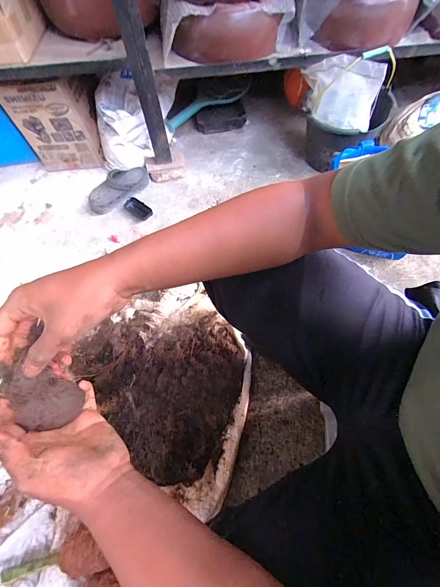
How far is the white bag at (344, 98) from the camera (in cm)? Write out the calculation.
Edges: (302, 73), (386, 73)
Physical span ≈ 24.1 cm
Span in the image = 386 − 302 = 84 px
Focal length ≈ 280 px
Depth = focal length × physical span ÷ span in the image = 280 × 24.1 ÷ 84 = 80.3 cm
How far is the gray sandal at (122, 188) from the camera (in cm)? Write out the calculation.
Edges: (88, 205), (145, 167)
Physical span ≈ 24.0 cm
Span in the image = √((145 − 88)² + (205 − 167)²) = 69 px
Depth = focal length × physical span ÷ span in the image = 280 × 24.0 ÷ 69 = 97.4 cm
